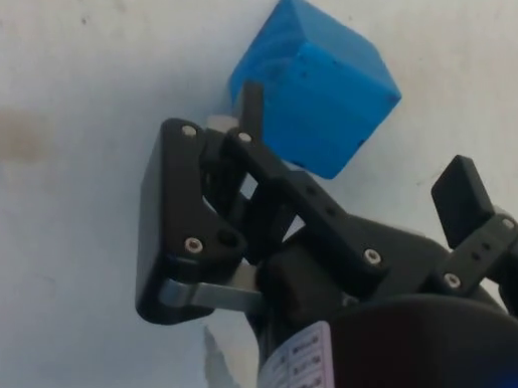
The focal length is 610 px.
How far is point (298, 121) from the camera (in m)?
0.244
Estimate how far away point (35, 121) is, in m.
0.286
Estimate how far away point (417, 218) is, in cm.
36.1
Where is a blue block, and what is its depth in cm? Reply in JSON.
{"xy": [328, 82], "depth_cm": 23.5}
